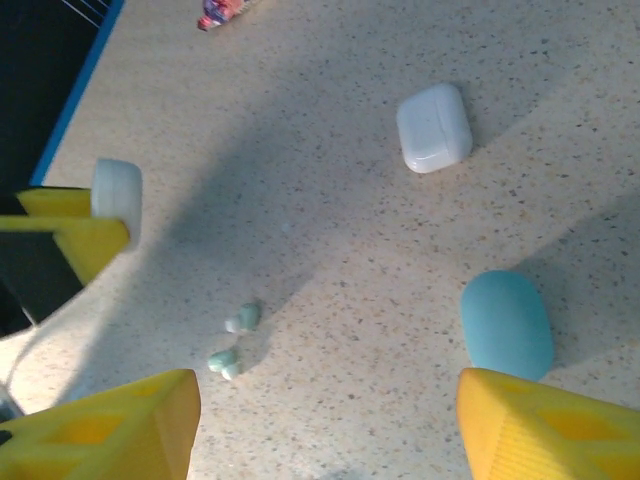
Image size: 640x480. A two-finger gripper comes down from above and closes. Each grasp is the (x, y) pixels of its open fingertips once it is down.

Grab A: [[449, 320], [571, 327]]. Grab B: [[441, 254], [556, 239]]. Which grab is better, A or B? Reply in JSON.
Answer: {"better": "A", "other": "misses"}

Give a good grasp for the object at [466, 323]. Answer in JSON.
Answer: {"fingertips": [[448, 327], [571, 320]]}

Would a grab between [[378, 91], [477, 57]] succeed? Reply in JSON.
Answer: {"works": false, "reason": "misses"}

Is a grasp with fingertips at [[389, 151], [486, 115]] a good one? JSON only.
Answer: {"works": true}

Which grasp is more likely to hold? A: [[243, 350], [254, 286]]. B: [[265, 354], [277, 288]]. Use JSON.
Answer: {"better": "A", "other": "misses"}

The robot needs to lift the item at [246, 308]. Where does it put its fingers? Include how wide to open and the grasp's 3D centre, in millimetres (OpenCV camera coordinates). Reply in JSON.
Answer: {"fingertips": [[230, 314], [268, 322]], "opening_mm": 39, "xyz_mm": [-56, 58, 303]}

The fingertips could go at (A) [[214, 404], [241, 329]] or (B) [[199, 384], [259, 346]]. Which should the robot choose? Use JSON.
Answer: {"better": "B", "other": "blocked"}

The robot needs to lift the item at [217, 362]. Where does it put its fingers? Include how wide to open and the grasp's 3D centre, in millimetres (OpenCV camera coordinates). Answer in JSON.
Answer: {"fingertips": [[209, 374], [247, 357]], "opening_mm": 39, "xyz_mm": [-72, 95, 302]}

